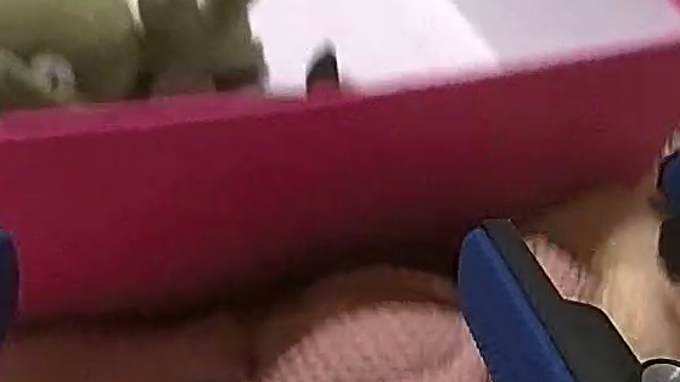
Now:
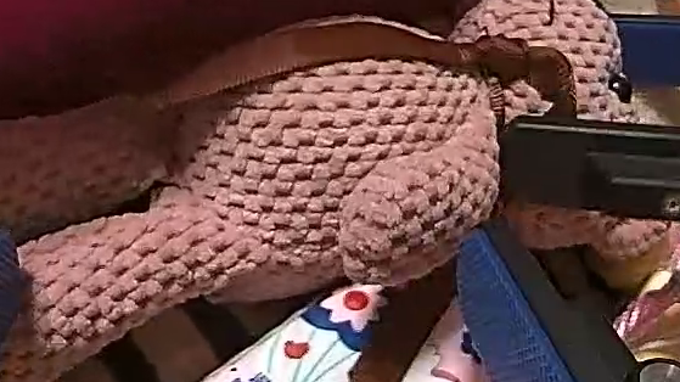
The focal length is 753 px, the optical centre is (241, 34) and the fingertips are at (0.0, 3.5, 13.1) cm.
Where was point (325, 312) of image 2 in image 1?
out of view
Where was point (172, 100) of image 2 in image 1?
[256, 327]
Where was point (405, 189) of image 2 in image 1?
out of view
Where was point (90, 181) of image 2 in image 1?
[192, 379]
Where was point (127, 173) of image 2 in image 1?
[219, 375]
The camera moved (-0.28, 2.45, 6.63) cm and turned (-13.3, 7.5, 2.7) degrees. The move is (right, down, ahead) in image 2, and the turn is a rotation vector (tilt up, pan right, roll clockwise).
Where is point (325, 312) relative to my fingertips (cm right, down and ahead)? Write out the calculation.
Same point in image 1: out of view, so can't triangulate
Depth ≈ 13.6 cm
Right of the camera ≈ 1.6 cm
Down from the camera ≈ 5.3 cm
Offset = (right, down, depth) - fingertips = (1.6, 5.3, 13.6) - (0.0, 3.5, 13.1) = (1.6, 1.8, 0.5) cm
If I closed now, would that point be between the fingertips? no
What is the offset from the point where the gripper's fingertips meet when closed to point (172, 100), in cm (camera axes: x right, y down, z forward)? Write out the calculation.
Same point in image 1: (256, 327)
Lens distortion: too large to triangulate
Depth ≈ 14.7 cm
Right of the camera = (x - centre x) * depth / focal length = (172 - 241) * 14.7 / 753 = -1.3 cm
Down from the camera = (y - centre y) * depth / focal length = (100 - 34) * 14.7 / 753 = 1.3 cm
Offset = (right, down, depth) - fingertips = (-1.3, 1.3, 14.7) - (0.0, 3.5, 13.1) = (-1.3, -2.2, 1.6) cm
If I closed now, would that point be between the fingertips? no
